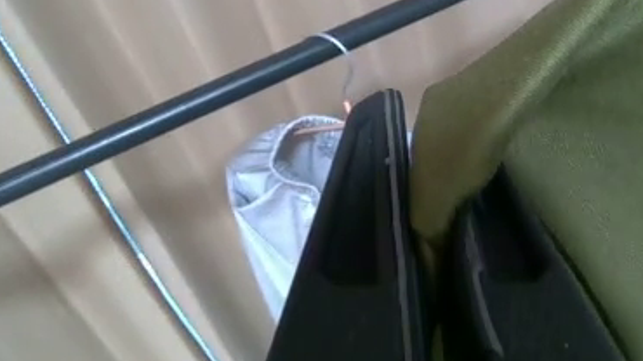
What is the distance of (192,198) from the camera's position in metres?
0.803

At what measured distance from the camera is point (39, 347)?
81.5cm

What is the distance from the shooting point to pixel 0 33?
612 millimetres

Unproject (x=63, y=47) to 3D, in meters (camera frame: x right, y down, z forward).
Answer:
(-0.285, -0.149, 0.645)

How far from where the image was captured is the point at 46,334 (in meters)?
0.821

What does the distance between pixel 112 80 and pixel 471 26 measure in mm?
488

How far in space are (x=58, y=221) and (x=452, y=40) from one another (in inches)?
22.79

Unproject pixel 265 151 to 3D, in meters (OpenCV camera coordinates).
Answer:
(-0.056, -0.030, 0.586)

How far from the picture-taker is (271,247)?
0.685m

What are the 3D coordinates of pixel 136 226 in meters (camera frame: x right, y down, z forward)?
(-0.238, 0.058, 0.767)

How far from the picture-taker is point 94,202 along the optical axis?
73.2 cm

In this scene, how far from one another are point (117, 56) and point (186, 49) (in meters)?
0.081

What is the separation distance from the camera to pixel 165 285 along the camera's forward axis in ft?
2.717

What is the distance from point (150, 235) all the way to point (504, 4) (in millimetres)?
589

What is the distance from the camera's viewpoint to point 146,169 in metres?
0.746

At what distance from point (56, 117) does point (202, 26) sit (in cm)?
19.7

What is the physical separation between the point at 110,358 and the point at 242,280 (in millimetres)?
228

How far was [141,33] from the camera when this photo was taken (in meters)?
0.688
